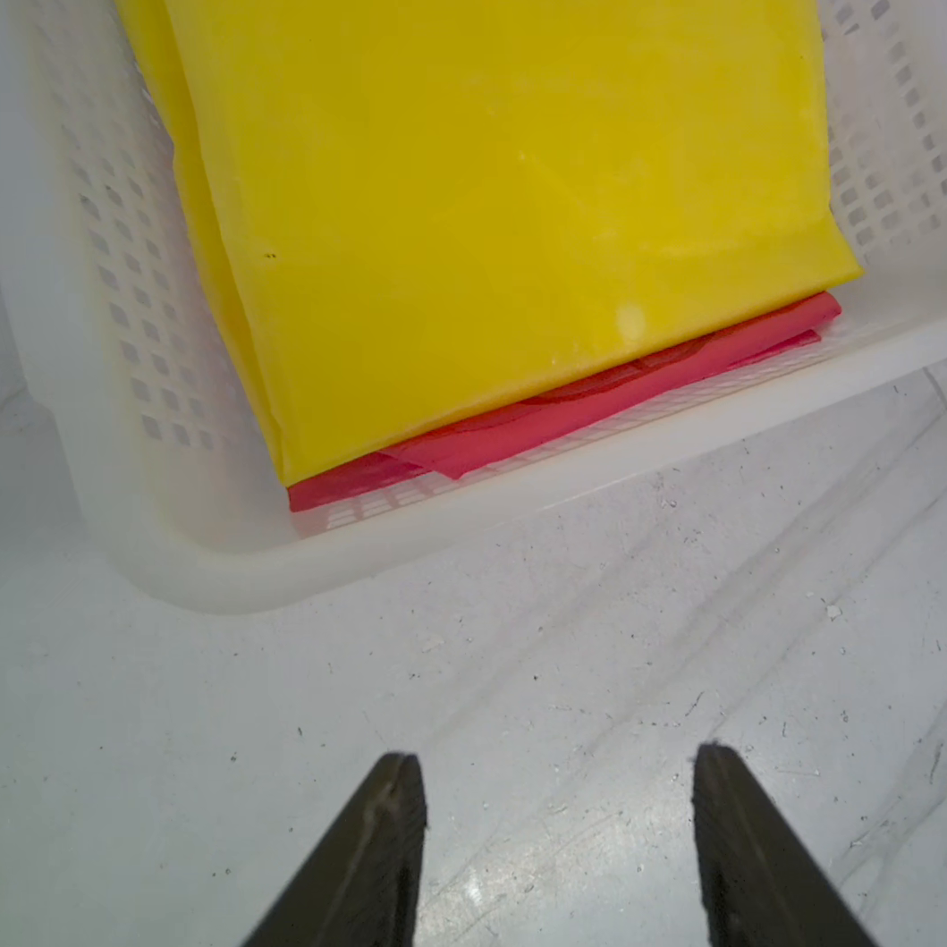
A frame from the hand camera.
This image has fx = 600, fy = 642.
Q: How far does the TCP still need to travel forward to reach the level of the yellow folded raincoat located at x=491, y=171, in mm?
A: 165mm
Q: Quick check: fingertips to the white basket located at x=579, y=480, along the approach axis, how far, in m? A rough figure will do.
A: 0.09m
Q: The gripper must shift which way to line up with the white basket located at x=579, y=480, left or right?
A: right
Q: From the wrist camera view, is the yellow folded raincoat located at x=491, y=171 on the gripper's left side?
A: yes
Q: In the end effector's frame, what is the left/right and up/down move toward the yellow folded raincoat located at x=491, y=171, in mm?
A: 14mm left and 68mm up
